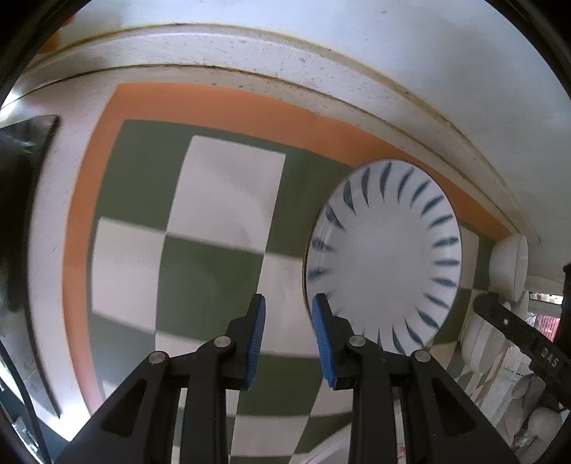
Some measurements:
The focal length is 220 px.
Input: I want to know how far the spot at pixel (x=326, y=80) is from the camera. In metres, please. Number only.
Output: 0.158
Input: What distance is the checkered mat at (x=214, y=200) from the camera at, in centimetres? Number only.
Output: 15.0
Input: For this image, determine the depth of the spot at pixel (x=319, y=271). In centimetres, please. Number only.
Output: 16.2
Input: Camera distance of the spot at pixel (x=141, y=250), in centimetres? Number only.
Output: 13.7
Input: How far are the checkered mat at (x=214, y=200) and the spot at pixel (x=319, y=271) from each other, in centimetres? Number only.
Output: 9.3
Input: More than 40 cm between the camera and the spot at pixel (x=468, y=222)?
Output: No.
